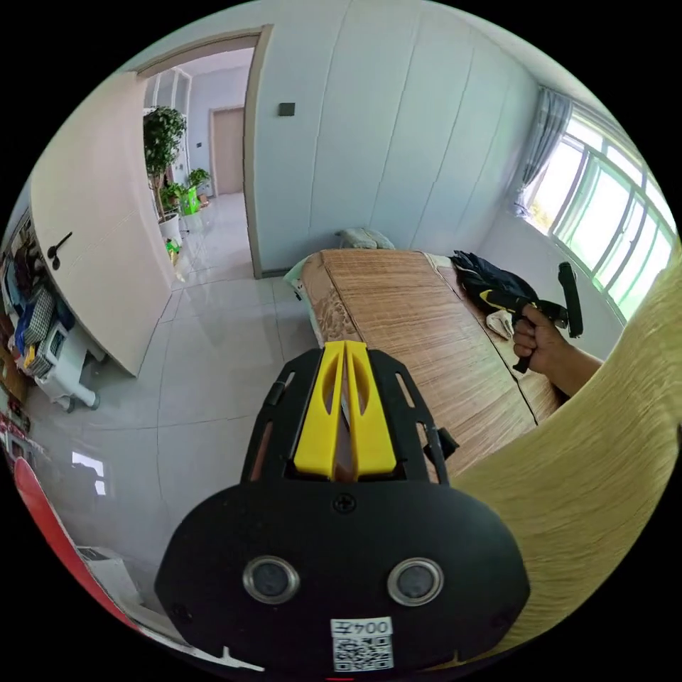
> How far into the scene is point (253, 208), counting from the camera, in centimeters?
112.1 centimeters
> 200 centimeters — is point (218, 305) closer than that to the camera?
yes
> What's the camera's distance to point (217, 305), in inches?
53.4 inches
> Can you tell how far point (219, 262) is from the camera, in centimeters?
166.1 centimeters
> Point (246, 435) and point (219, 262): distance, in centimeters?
167.6 centimeters
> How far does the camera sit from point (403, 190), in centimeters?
131.0 centimeters
